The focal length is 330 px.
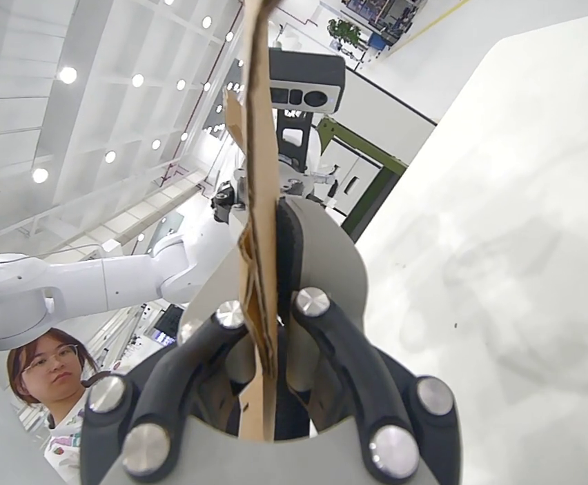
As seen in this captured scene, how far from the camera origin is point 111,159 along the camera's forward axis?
516.0 centimetres

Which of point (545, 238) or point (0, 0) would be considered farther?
point (0, 0)

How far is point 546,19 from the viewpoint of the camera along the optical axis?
51.74 inches

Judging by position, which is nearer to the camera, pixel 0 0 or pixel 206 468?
pixel 206 468

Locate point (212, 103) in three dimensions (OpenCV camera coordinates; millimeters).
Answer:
(-1607, -2751, 6196)

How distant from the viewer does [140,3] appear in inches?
158.80

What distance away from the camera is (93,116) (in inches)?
176.40

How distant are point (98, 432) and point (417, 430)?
0.062 m

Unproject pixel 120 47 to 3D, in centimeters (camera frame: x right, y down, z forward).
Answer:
(-243.0, -272.6, 425.4)

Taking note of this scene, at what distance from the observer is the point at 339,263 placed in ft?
0.339

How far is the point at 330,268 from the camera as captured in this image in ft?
0.334

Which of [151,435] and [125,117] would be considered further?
[125,117]

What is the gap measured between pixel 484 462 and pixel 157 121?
6.491 meters

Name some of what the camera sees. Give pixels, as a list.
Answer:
- carton (261, 146)

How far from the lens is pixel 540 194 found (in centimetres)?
27.5

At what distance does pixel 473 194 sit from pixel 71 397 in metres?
1.017

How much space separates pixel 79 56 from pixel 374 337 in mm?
5258

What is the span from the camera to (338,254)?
0.343 feet
